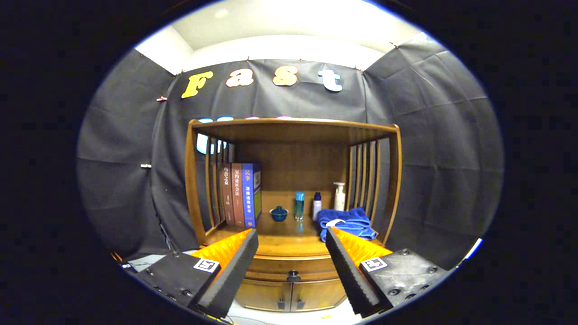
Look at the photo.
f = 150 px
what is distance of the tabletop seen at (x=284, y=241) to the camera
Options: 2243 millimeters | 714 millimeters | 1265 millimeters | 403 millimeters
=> 403 millimeters
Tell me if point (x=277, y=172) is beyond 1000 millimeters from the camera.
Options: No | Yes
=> No
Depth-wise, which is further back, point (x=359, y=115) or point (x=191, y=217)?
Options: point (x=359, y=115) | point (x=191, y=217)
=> point (x=359, y=115)
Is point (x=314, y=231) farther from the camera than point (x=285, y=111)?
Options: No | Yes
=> No
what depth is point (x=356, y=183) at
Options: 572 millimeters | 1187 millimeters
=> 572 millimeters
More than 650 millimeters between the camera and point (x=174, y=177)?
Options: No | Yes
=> Yes
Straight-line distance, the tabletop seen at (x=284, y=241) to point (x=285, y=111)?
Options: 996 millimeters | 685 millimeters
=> 996 millimeters
